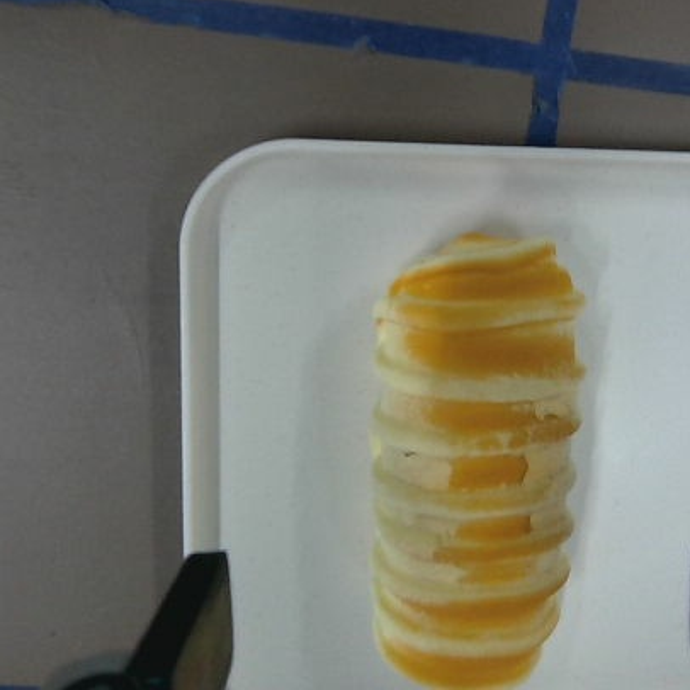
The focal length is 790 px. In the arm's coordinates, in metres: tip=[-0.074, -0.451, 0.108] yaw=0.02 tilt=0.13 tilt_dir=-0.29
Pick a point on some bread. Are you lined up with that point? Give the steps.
Bread: at (478, 454)
Where the gripper would land: (409, 446)
Gap right in the image ~ 0.020 m
Gap up in the image ~ -0.001 m
Image right, in the arm's axes = (cos(yaw), sin(yaw)) = (cos(0.02), sin(0.02)) = (1.000, 0.020)
Image up, in the arm's axes = (-sin(yaw), cos(yaw)) = (-0.020, 1.000)
Move = gap right * image right + gap up * image up = 0.020 * (1.000, 0.020) + (-0.001) * (-0.020, 1.000) = (0.020, -0.001) m
New position = tip + move = (-0.074, -0.451) + (0.020, -0.001) = (-0.054, -0.452) m
Length of the move = sqrt(0.020**2 + (-0.001)**2) = 0.02002 m
Lined up (within 0.02 m)? 0.02002 >= 0.02, so no
